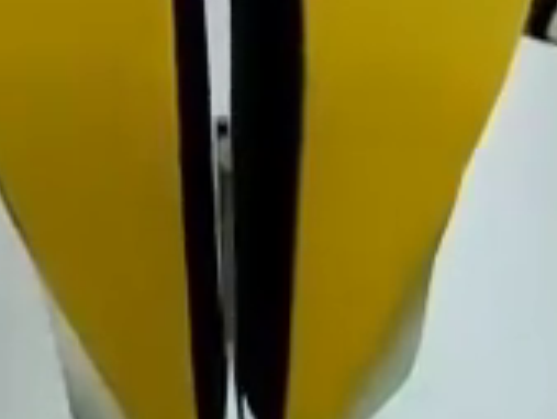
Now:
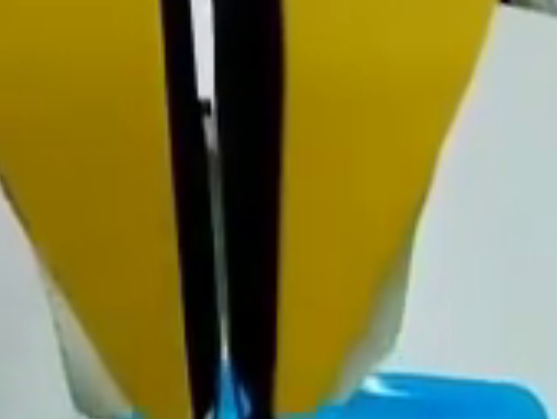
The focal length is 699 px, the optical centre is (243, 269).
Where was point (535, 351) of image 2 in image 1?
out of view
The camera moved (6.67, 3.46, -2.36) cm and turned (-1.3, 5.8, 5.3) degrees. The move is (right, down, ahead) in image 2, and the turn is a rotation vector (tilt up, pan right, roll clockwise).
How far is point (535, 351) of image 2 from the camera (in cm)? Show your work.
In image 1: out of view, so can't triangulate
Depth by eye ≈ 28.3 cm
